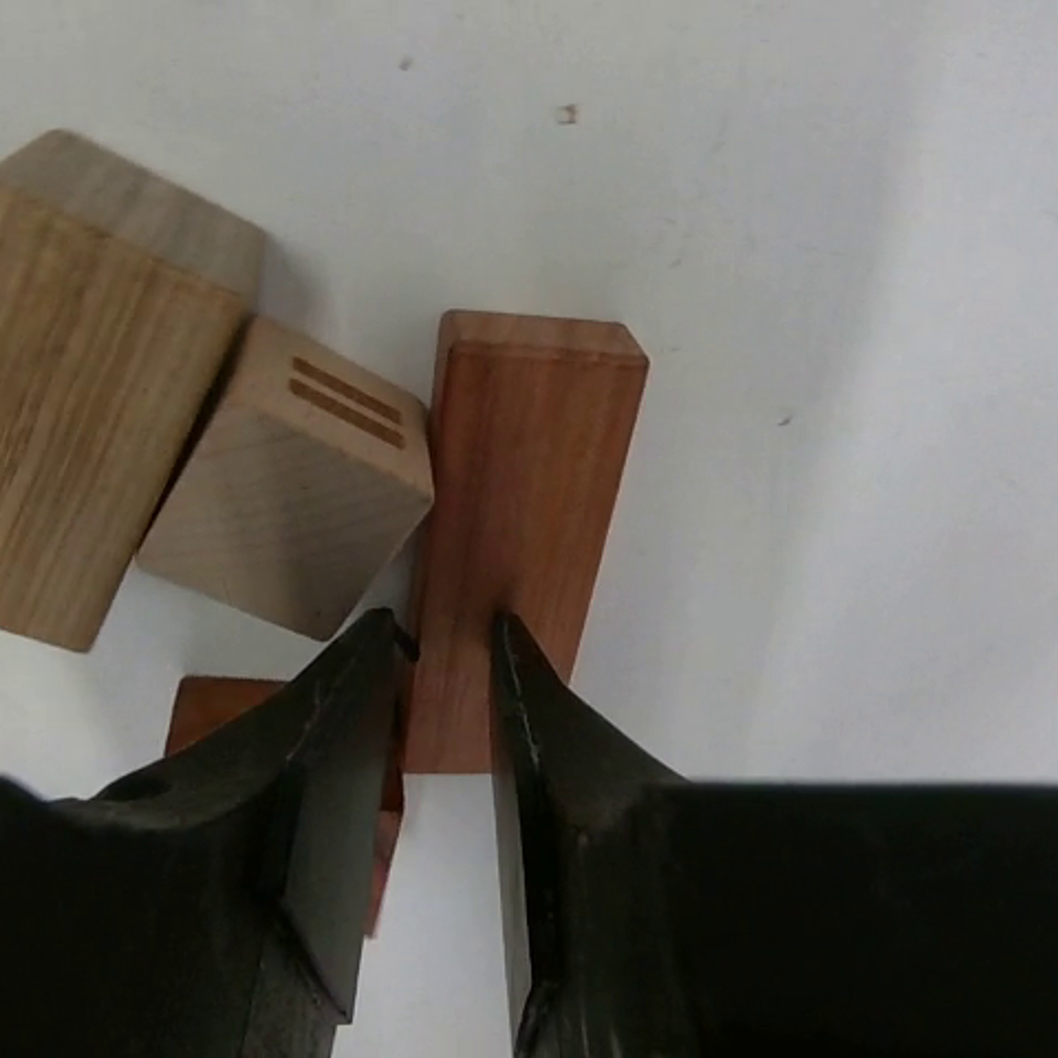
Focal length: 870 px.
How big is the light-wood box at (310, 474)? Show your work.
Real span ≈ 3.9 cm
Endpoints: (245, 612), (361, 369)
Span in the image = sqrt((361 - 245)^2 + (612 - 369)^2) = 269 px
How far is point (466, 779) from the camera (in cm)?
19.2
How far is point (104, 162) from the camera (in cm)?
11.0
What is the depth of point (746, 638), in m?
0.18
